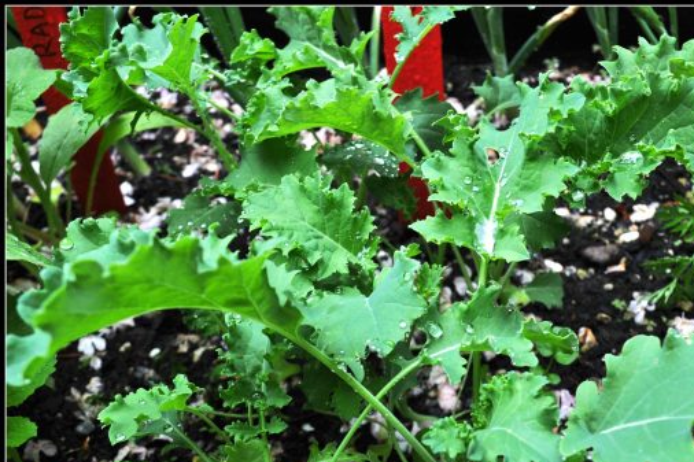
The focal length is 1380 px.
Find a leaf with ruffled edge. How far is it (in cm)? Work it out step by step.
Position in the image: (136, 288)
Endpoints: (18, 310), (265, 263)
Apparent size = √((265 - 18)² + (310 - 263)²) = 251 px
Physical size ≈ 10.1 cm
Depth = focal length · physical size / apparent size = 1380 · 10.1 / 251 = 55.5 cm
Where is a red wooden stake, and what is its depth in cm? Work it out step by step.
Position in the image: (412, 80)
Endpoints: (414, 8), (425, 217)
Apparent size = √((425 - 414)² + (217 - 8)²) = 209 px
Physical size ≈ 12.6 cm
Depth = focal length · physical size / apparent size = 1380 · 12.6 / 209 = 83.2 cm
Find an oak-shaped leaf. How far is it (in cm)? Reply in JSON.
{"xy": [663, 407], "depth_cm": 57.5}
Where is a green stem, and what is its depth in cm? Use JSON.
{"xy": [340, 453], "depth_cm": 66.5}
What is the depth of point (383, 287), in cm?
63.8
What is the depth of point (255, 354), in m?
0.670
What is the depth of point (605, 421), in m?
0.592
